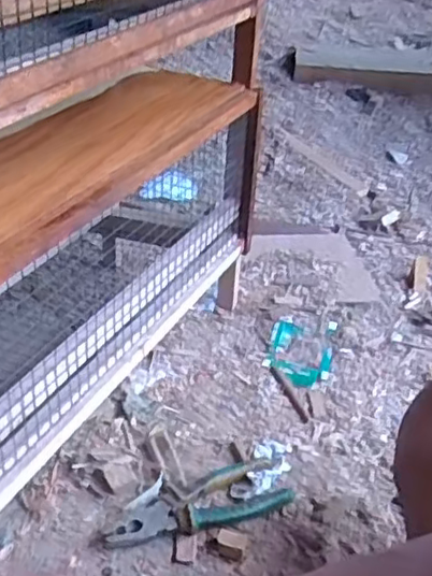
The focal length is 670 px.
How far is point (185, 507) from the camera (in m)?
0.65
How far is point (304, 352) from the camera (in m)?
0.87
